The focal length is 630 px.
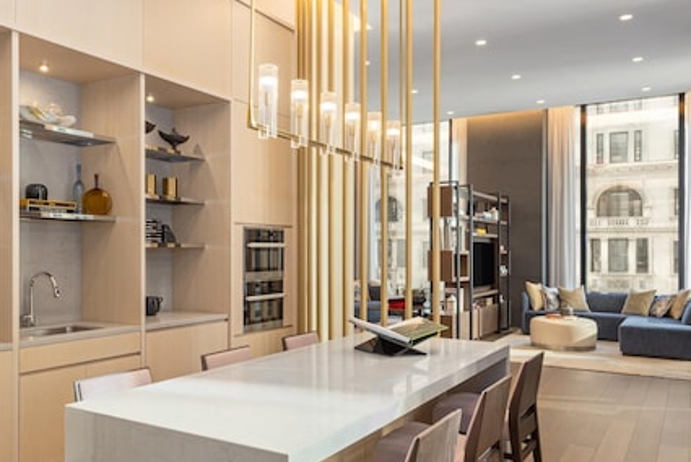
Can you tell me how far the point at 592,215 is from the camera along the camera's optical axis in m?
10.6

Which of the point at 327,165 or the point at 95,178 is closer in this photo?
the point at 95,178

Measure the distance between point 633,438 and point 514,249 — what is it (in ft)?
21.5

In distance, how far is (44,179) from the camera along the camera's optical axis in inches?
160

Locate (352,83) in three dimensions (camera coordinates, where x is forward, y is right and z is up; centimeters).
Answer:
(574, 5, 132)

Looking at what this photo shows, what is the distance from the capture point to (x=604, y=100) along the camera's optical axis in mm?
9971

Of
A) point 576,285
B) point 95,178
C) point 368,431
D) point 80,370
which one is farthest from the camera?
point 576,285

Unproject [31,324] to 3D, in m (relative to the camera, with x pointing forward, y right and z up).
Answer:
(3.89, -2.02, -0.60)

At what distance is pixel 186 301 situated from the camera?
4.96 meters

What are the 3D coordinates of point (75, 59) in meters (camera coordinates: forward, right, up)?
(3.76, -1.64, 1.04)

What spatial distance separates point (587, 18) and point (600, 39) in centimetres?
77

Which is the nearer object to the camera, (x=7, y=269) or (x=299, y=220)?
(x=7, y=269)

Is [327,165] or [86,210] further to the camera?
[327,165]

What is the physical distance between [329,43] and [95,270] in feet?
9.39

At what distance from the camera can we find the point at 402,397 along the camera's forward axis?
2199 millimetres

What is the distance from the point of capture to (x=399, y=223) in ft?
39.8

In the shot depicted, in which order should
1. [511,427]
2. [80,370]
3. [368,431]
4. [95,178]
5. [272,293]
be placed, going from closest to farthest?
[368,431] < [511,427] < [80,370] < [95,178] < [272,293]

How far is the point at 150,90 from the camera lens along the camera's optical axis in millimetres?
4457

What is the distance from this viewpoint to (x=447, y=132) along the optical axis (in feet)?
38.3

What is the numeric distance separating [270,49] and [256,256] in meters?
1.76

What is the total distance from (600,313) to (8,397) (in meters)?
8.62

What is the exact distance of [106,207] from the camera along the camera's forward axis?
4.11 metres

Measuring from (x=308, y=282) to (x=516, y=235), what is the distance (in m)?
6.31
